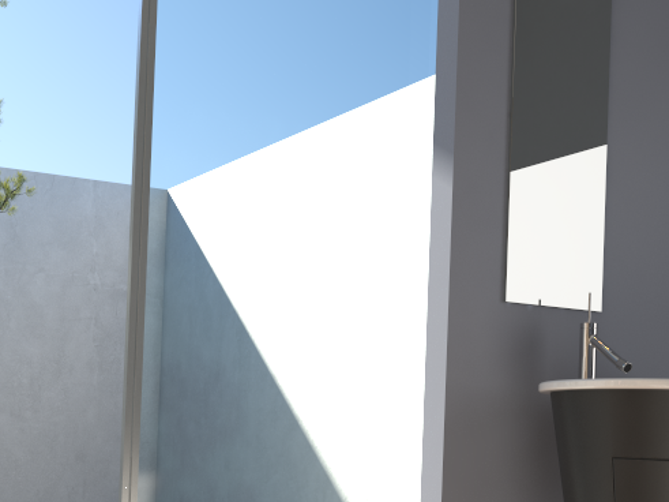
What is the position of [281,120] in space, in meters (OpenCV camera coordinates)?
(-0.15, -0.34, 3.31)

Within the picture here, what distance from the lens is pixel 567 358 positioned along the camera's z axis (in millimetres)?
3582

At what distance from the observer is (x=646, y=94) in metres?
3.85

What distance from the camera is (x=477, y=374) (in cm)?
341

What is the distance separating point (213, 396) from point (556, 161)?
1.25m

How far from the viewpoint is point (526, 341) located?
11.5 feet

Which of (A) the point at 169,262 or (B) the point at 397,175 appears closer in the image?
(A) the point at 169,262

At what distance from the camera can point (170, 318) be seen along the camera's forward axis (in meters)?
3.07

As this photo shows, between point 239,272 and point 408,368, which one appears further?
point 408,368

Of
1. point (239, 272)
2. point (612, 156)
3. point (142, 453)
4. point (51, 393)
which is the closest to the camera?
point (142, 453)

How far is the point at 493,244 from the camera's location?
3488mm

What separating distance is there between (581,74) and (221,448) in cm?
155

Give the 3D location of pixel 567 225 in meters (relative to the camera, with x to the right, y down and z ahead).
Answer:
(0.67, -0.07, 3.62)

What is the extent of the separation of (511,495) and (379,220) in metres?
0.86

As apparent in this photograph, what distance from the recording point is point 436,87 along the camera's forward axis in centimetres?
356

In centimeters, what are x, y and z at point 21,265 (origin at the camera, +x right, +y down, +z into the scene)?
(-232, 9, 884)

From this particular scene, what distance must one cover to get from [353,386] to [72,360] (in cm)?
599

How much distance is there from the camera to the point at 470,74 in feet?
11.5

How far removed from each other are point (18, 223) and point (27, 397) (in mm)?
1297

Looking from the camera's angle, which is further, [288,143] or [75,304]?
[75,304]

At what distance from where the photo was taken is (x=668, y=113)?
3.89 meters

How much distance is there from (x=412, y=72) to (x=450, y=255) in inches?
21.4

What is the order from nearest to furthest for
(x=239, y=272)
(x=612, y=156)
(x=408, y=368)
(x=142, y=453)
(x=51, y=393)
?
(x=142, y=453)
(x=239, y=272)
(x=408, y=368)
(x=612, y=156)
(x=51, y=393)
